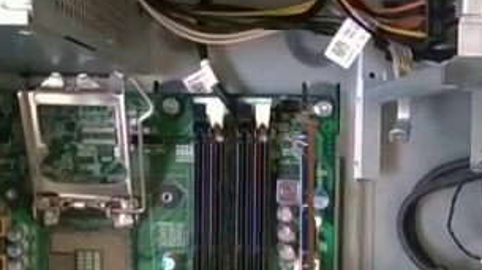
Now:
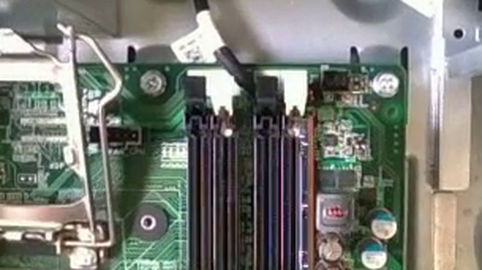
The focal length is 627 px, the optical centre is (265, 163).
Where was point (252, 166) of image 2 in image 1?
[235, 161]
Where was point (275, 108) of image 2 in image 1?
[250, 123]
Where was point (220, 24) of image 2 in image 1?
[215, 67]
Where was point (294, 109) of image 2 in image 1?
[262, 124]
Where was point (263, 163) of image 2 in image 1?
[242, 159]
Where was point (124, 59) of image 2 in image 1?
[151, 89]
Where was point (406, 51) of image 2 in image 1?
[339, 85]
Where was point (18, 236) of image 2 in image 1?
[82, 205]
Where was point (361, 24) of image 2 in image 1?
[309, 67]
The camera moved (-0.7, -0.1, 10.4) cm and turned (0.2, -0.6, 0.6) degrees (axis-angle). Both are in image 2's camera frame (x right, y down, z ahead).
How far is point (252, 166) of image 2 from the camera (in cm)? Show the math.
Same point in image 1: (235, 161)
Lens distortion: small
With the camera's turn undone = (235, 161) rotated by (-0.2, 0.6, -0.6) degrees = (242, 163)
Parallax in x = 242 - 252 = -10 px
Pixels from centre = 242 - 265 = -23 px
Depth = (focal length * move right - pixels from centre * move ahead) / parallax = (627 * (-0.7) - (-23) * 10.4) / (-10) = (-438.9 - (-239.2)) / (-10) = -199.7 / (-10) = 20.0 cm
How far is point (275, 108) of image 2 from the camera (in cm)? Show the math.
Same point in image 1: (250, 123)
Lens distortion: small
With the camera's turn undone = (250, 123) rotated by (-0.2, 0.6, -0.6) degrees = (256, 125)
Parallax in x = 256 - 275 = -19 px
Pixels from centre = 256 - 265 = -9 px
Depth = (focal length * move right - pixels from centre * move ahead) / parallax = (627 * (-0.7) - (-9) * 10.4) / (-19) = (-438.9 - (-93.6)) / (-19) = -345.3 / (-19) = 18.2 cm
